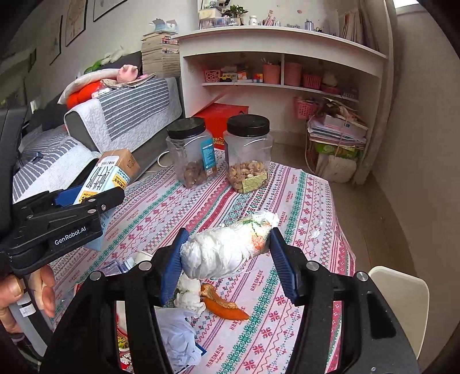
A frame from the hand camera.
The real width of the crumpled white tissue wad is roughly 2.8 centimetres.
Relative to the camera, the crumpled white tissue wad sits at a depth of 9.8 centimetres.
